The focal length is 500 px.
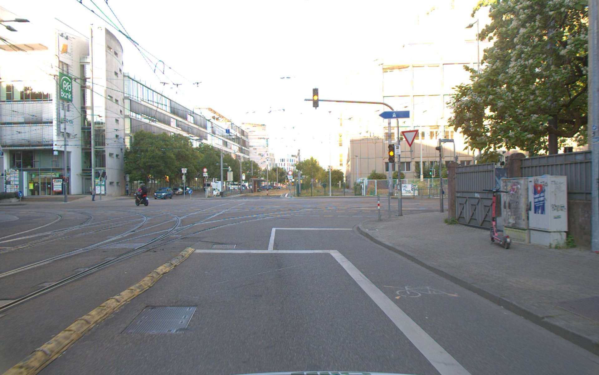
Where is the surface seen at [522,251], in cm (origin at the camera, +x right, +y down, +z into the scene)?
(448, 132, 1037)

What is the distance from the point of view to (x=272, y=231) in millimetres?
17160

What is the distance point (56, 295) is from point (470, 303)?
5.87 meters

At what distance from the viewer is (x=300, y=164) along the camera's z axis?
2766 inches

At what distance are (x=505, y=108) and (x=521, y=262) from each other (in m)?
11.4

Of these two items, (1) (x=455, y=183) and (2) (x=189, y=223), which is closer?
(1) (x=455, y=183)

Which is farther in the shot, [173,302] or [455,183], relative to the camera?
[455,183]

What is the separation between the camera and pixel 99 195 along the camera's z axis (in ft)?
256

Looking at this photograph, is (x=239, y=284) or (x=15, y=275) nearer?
(x=239, y=284)

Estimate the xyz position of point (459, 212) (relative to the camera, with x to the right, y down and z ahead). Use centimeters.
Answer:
(509, 88, 1652)

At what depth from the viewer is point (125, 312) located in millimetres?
6188

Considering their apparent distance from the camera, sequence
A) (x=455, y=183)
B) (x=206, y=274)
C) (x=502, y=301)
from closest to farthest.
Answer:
(x=502, y=301), (x=206, y=274), (x=455, y=183)

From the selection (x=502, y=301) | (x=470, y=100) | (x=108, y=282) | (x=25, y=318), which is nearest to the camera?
(x=25, y=318)

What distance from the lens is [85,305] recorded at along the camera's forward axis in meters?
6.62

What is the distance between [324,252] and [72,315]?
265 inches

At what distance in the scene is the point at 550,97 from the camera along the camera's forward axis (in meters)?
22.5

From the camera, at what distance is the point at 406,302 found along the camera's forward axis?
268 inches

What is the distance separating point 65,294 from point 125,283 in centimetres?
98

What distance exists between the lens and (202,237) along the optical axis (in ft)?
50.6

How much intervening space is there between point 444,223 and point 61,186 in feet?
234

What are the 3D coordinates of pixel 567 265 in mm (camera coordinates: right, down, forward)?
(4358, 1283, 8358)

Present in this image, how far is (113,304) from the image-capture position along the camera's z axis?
20.7 feet

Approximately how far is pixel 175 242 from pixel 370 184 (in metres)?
54.8
